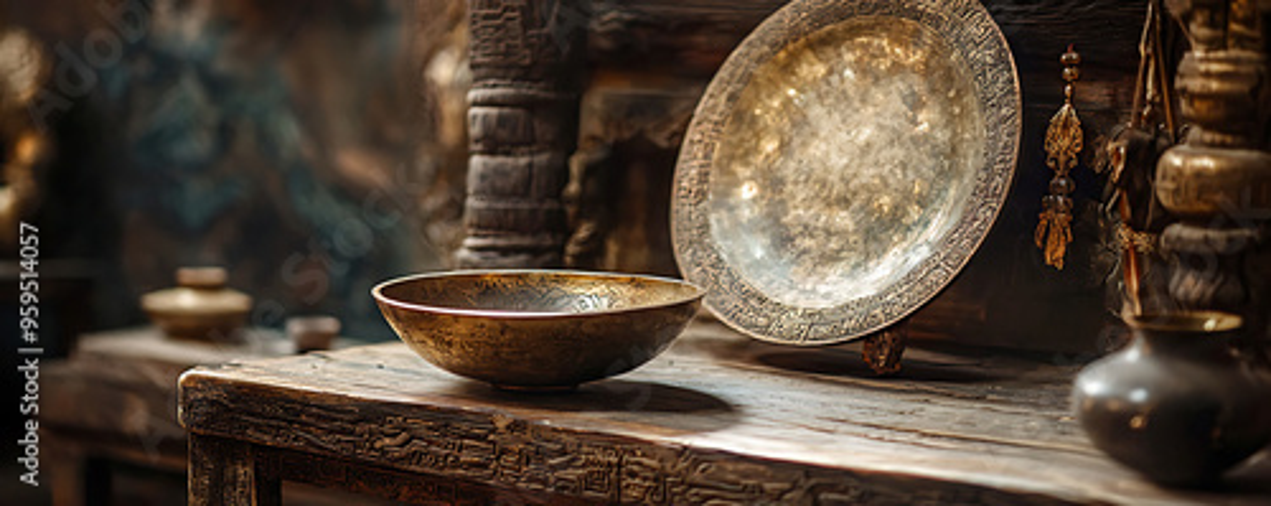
(1) What does the brass bowl at (537, 324) measure lengthwise, in cm?
Solution: Around 17.6 cm.
(2) Find the distance between the brass bowl at (537, 324) and the camera. I need it in cm.
Solution: Around 97.6 cm.
(3) The length of the bowl rim at (530, 314) is what, in cm?
Solution: Around 20.0 cm.
